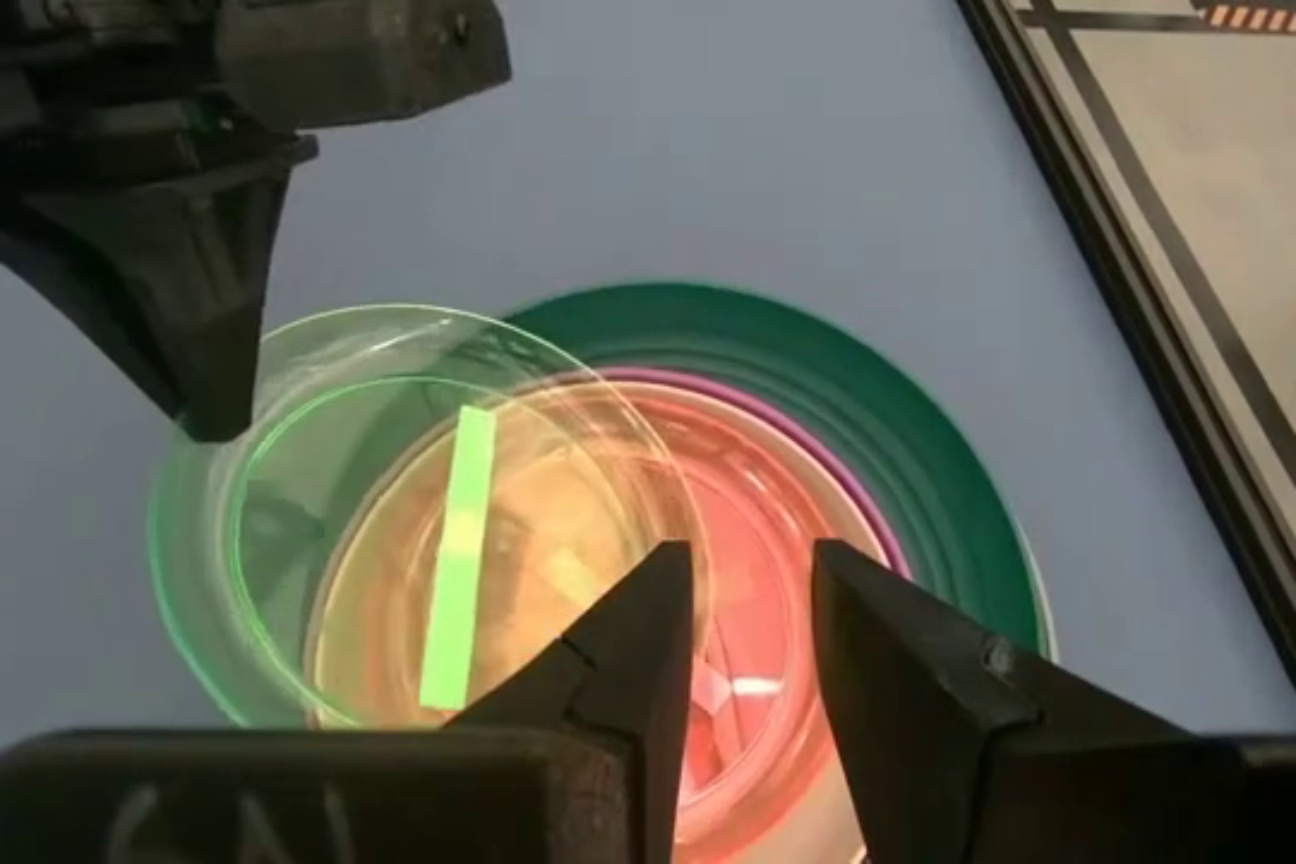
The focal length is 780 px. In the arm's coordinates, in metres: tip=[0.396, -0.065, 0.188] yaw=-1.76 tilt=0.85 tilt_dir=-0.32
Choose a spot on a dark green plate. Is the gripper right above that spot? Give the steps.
Dark green plate: at (721, 334)
Spot straight below the gripper: (628, 733)
Error right in the image: about 0.031 m
Error up in the image: about 0.152 m
Image right, in the arm's axes = (cos(yaw), sin(yaw)) = (cos(-1.76), sin(-1.76)) = (-0.188, -0.982)
Image up, in the arm's axes = (-sin(yaw), cos(yaw)) = (0.982, -0.188)
Move = error right * image right + error up * image up = 0.031 * (-0.188, -0.982) + 0.152 * (0.982, -0.188) = (0.143, -0.059) m
New position = tip + move = (0.396, -0.065) + (0.143, -0.059) = (0.539, -0.124) m
Length of the move = sqrt(0.143^2 + (-0.059)^2) = 0.155 m
Lined up (within 0.02 m)? 0.155 >= 0.02, so no
